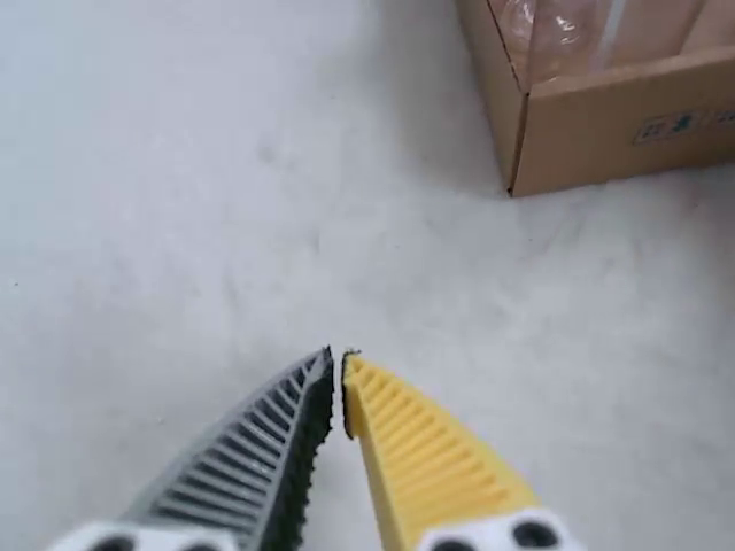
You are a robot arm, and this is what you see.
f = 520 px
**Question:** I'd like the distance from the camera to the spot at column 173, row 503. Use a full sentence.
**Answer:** The camera is separated from the spot at column 173, row 503 by 8.3 centimeters.

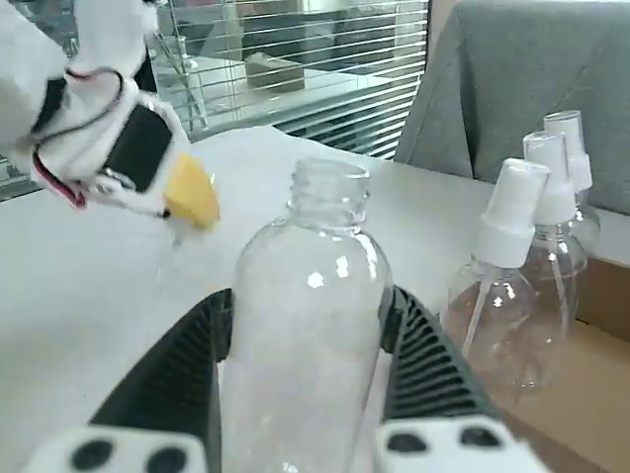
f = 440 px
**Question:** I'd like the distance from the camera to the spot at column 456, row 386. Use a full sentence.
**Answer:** The camera is separated from the spot at column 456, row 386 by 9.1 centimeters.

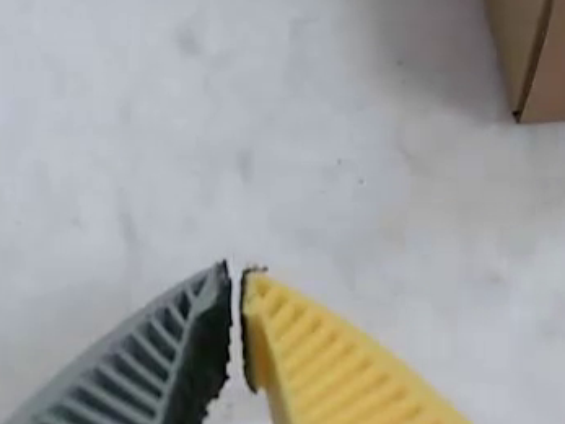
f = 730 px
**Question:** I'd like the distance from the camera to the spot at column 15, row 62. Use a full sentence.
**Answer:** The camera is separated from the spot at column 15, row 62 by 22.8 centimeters.

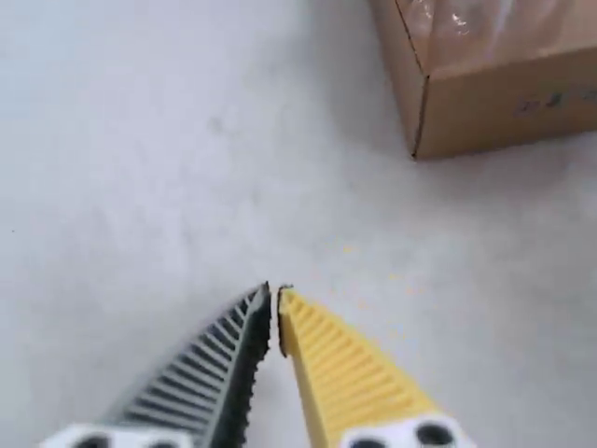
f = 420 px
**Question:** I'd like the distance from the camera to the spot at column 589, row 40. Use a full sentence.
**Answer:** The camera is separated from the spot at column 589, row 40 by 13.5 centimeters.

